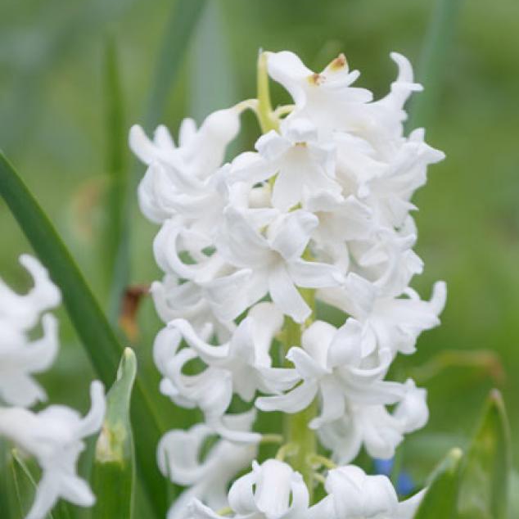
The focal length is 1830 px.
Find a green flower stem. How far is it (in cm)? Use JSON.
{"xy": [264, 97], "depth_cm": 47.2}
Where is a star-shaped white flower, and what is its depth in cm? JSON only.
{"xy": [221, 362], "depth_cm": 46.2}
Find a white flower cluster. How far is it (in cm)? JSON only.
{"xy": [280, 287], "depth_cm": 45.2}
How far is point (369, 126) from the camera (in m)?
0.461
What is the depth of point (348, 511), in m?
0.449
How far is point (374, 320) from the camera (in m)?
0.467
